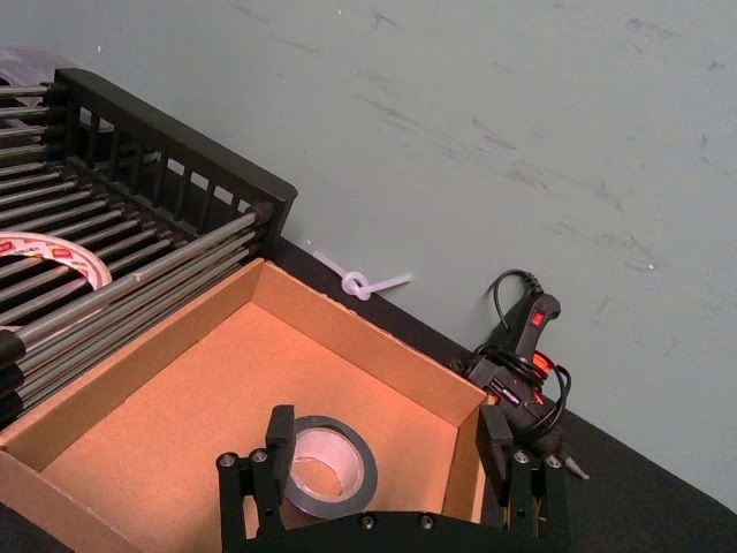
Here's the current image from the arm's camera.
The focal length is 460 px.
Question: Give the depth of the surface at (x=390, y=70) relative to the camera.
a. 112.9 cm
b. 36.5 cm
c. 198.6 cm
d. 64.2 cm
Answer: b

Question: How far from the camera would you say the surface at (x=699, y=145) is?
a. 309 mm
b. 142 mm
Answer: a

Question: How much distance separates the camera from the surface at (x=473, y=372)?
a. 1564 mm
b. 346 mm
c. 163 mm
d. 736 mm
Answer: b

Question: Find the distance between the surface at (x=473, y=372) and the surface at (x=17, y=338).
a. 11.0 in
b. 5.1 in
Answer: a

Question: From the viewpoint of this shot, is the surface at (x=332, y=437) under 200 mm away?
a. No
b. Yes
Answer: a

